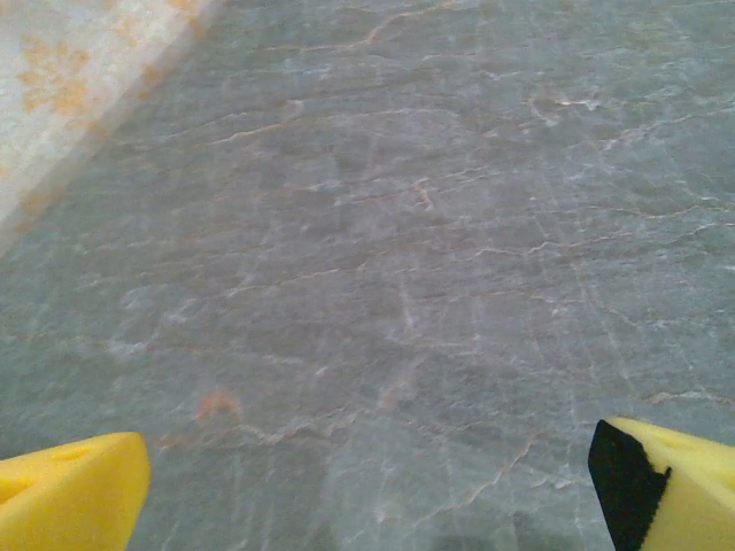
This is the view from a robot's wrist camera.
what is distance of the spot at pixel 70,26 to the camera
[A] 15.6 cm
[B] 30.2 cm
[B]
Please identify which of the spot at pixel 602,101 and the spot at pixel 384,505 is nearest the camera.
[A] the spot at pixel 602,101
[B] the spot at pixel 384,505
[B]
Checking: how far is the spot at pixel 384,505 from the spot at pixel 307,158?
[A] 10.9 cm
[B] 6.3 cm
[C] 18.8 cm
[D] 3.6 cm
[C]
Going by depth from the camera, is the spot at pixel 604,36 the nearer one relative to the spot at pixel 521,240?
[A] No
[B] Yes
[A]
Camera distance of the spot at pixel 307,158?
[A] 81.4 cm
[B] 46.4 cm
[C] 15.1 cm
[D] 26.5 cm
[D]
the depth at the spot at pixel 500,116?
[A] 77.0 cm
[B] 25.7 cm
[C] 133.4 cm
[D] 44.5 cm
[B]
